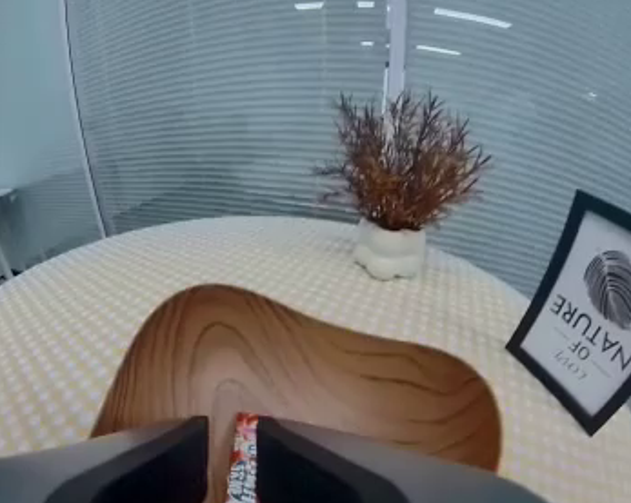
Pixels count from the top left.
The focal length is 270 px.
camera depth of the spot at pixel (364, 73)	62.8 centimetres
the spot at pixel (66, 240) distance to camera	104.8 centimetres
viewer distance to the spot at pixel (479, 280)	47.4 centimetres
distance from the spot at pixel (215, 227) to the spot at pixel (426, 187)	42.3 centimetres
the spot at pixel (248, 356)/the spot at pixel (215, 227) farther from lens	the spot at pixel (215, 227)
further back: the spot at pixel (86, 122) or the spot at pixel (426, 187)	the spot at pixel (86, 122)
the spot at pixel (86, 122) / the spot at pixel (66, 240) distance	67.3 centimetres
